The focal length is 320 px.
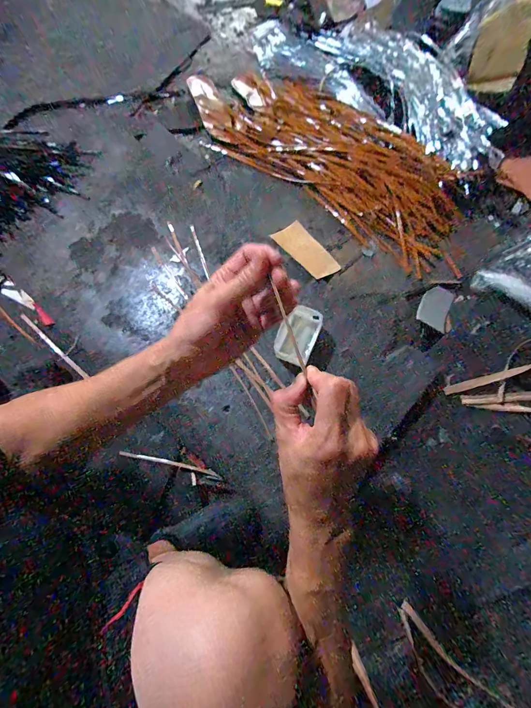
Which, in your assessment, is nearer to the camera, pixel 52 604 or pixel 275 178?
pixel 52 604

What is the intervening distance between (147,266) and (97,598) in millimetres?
627

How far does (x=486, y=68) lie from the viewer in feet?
2.17

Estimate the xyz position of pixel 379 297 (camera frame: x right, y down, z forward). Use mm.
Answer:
(245, -122, 690)

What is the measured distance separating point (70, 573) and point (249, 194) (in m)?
0.79

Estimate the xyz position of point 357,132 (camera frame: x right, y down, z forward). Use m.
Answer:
(0.218, -0.523, 0.762)

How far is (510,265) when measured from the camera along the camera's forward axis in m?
0.64

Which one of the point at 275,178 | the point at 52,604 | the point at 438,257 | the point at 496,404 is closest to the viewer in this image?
the point at 52,604

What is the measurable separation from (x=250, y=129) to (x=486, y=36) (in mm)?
517

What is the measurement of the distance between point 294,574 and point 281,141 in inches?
34.47

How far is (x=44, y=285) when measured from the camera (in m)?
0.73

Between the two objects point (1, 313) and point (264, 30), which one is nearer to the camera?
point (1, 313)

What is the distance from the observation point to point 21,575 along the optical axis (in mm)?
246

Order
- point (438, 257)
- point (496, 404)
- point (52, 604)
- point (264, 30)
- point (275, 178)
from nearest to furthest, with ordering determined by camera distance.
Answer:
point (52, 604) → point (496, 404) → point (438, 257) → point (275, 178) → point (264, 30)

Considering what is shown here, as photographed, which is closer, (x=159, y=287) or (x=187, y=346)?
(x=187, y=346)

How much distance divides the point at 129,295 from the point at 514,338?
30.80 inches

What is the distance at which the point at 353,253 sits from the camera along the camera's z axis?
28.01 inches

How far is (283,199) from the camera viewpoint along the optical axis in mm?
774

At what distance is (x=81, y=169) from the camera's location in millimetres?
758

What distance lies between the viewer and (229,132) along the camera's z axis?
0.81m

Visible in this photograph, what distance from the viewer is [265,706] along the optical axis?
0.684ft

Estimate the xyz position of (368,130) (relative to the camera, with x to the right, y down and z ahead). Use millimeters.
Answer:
(243, -526, 758)

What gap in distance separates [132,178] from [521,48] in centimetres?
86.2
